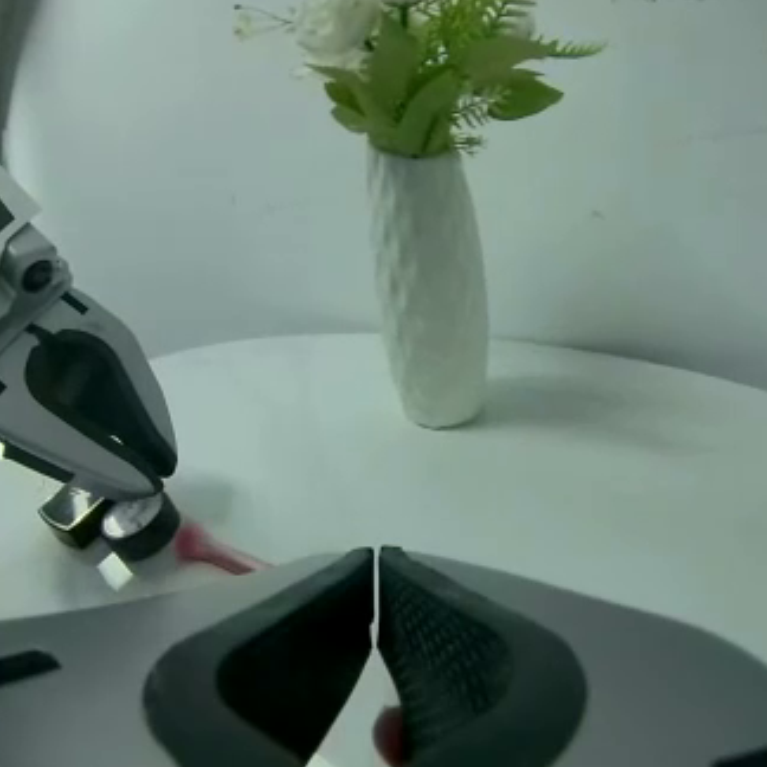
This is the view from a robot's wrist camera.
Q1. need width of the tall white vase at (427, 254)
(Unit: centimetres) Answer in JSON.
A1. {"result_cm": 6.4}

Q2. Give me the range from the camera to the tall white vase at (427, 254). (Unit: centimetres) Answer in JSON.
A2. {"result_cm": 19.3}

